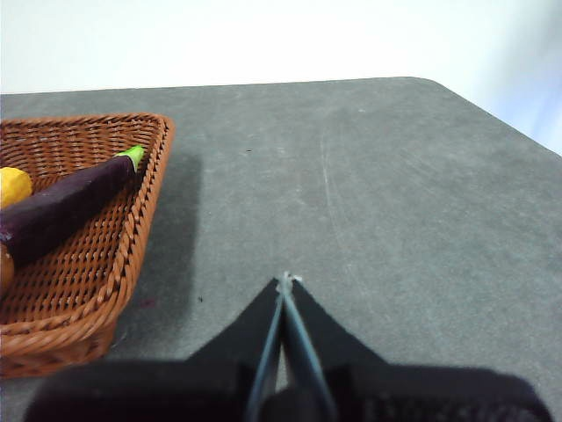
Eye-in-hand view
[request] I'm checking: the spot at (x=22, y=193) further than 500 mm from the camera?
[reply] nope
[request] Please compare the spot at (x=83, y=206) and the spot at (x=82, y=44) and say which is nearer to the camera.
[reply] the spot at (x=83, y=206)
[request] How much is the distance from the spot at (x=83, y=206) to the spot at (x=22, y=193)? Measure in mm.
[reply] 57 mm
